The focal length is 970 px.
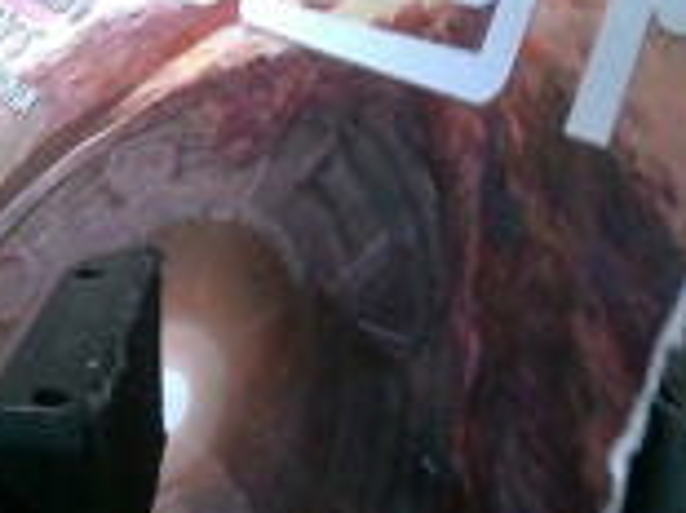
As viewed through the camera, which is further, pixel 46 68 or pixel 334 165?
pixel 46 68

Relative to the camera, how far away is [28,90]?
6.15 inches

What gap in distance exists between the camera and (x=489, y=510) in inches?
3.45

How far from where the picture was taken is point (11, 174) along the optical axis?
15.3cm

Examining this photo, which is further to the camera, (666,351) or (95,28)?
(95,28)

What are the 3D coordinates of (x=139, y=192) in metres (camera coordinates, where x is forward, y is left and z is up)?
(0.139, 0.030, 0.009)

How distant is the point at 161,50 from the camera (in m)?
0.150

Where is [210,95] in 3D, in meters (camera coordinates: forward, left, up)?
(0.134, 0.019, 0.022)

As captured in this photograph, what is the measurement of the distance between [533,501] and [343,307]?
2.8 cm

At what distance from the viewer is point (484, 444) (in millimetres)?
88

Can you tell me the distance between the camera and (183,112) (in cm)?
14.0

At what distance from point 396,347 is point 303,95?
0.034 m

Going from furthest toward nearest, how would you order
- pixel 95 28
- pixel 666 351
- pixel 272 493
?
pixel 95 28 > pixel 272 493 > pixel 666 351

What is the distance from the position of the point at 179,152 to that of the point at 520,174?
0.059 meters

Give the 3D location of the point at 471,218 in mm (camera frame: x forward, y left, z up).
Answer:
(93, -12, 3)

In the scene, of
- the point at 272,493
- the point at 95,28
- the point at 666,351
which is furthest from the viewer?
the point at 95,28

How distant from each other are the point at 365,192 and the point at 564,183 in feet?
0.074

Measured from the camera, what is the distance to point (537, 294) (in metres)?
0.086

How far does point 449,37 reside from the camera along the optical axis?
100 millimetres

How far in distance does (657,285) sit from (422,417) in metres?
0.026

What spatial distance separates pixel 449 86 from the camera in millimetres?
98

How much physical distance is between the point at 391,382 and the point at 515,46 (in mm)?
35
